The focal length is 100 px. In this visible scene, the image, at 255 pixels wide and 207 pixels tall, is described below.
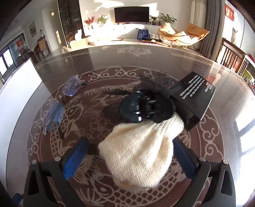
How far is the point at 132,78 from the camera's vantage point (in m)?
0.193

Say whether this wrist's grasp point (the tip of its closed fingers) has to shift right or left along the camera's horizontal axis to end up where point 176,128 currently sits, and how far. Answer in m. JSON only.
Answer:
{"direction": "right", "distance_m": 0.049}

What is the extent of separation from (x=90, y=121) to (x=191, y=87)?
0.162 metres

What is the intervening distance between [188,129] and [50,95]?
0.948ft

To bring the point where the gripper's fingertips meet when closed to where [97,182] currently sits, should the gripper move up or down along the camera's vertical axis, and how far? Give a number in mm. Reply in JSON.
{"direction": "down", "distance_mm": 50}

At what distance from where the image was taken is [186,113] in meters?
0.110

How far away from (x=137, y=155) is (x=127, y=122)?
0.103 feet

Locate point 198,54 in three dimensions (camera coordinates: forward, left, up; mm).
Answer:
(1565, -1604, 1277)

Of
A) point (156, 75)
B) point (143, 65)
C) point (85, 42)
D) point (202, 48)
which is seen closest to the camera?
point (156, 75)

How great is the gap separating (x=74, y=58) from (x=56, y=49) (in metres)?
4.573

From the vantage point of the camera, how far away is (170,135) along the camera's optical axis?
0.279 ft

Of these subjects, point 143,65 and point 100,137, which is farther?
point 143,65

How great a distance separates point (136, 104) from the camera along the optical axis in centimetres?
8.5

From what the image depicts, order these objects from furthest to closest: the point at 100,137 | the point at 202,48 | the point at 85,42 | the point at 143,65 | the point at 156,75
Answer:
the point at 85,42 > the point at 202,48 > the point at 143,65 > the point at 156,75 > the point at 100,137

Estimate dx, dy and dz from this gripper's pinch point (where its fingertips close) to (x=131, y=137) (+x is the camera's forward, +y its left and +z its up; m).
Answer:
(-0.053, 0.000, 0.014)

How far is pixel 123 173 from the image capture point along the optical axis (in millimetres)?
62

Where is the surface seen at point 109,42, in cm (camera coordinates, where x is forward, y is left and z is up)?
(192.3, 46.5, 159.4)

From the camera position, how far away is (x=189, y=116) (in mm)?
106

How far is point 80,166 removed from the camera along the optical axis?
10.0cm

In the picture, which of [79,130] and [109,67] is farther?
[109,67]

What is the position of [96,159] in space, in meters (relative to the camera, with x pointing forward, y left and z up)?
(0.107, 0.041, -0.062)

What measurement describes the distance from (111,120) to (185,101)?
4.03 inches

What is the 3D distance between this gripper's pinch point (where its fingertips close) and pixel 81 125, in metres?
0.075

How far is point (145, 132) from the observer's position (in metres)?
0.080

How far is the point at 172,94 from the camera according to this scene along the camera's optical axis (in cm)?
11.6

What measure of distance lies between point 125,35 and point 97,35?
2.691 feet
